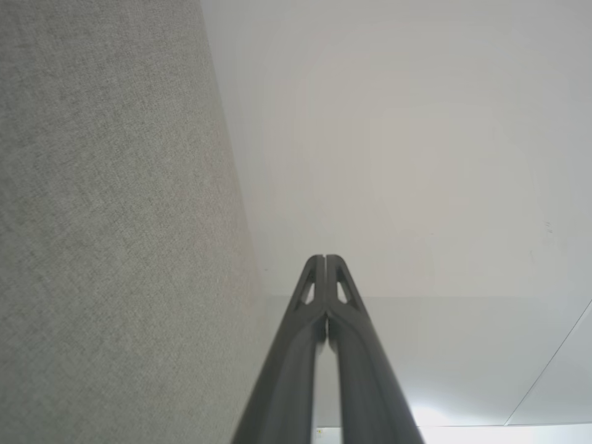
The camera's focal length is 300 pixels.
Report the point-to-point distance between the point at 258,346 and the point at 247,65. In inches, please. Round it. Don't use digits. eighteen inches
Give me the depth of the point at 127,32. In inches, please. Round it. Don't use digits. eight inches
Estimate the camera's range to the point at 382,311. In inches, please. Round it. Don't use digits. thirty inches
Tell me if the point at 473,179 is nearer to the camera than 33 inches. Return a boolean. true
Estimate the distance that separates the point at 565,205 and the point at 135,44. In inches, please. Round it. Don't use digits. twenty-six inches
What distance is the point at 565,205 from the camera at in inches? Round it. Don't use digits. nineteen inches
